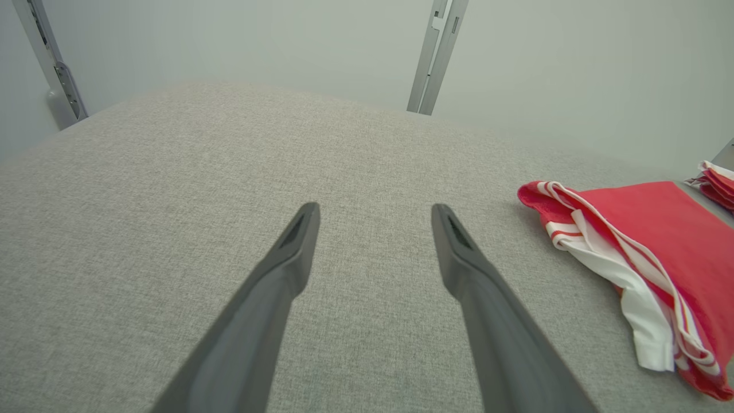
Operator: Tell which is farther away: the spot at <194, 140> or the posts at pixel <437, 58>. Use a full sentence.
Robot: Comparing how far the spot at <194, 140> and the posts at pixel <437, 58> are from the camera, the farther is the posts at pixel <437, 58>.
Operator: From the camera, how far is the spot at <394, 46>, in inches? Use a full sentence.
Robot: The camera is separated from the spot at <394, 46> by 27.9 in.
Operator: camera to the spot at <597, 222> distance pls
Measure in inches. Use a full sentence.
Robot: The distance between the lens and the spot at <597, 222> is 9.0 in.
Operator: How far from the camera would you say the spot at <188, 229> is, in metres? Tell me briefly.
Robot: The depth of the spot at <188, 229> is 0.205 m.
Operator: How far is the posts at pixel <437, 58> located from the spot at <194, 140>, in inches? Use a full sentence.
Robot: From the posts at pixel <437, 58> to the spot at <194, 140> it is 25.1 in.
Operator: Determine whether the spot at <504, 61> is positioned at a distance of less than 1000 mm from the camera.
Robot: yes
